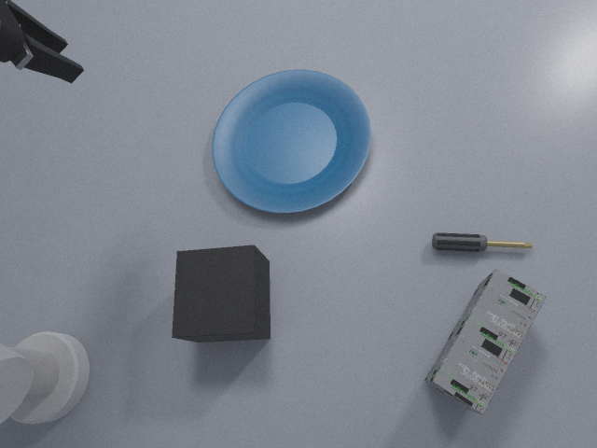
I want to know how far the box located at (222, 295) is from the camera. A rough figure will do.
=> Roughly 58 cm
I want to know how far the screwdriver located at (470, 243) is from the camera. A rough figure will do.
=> Roughly 62 cm
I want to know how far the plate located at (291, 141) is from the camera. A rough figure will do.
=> Roughly 75 cm
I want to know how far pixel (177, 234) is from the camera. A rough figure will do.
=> Roughly 73 cm
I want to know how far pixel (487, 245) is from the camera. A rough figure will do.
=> Roughly 62 cm
